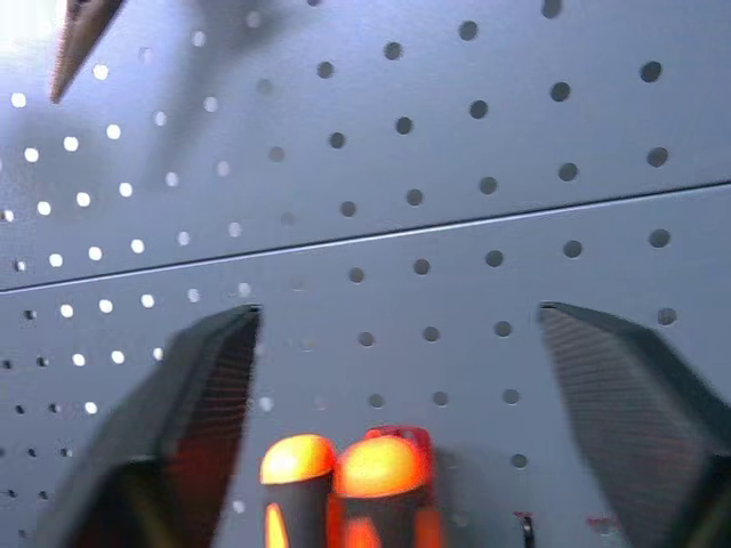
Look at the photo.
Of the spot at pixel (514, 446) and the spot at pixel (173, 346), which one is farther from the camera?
The spot at pixel (514, 446)
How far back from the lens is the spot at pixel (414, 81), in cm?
15.9cm
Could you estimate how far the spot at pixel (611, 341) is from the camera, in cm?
7.6cm
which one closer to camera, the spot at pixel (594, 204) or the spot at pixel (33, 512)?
The spot at pixel (594, 204)
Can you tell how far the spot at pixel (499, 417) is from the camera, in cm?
16.3cm
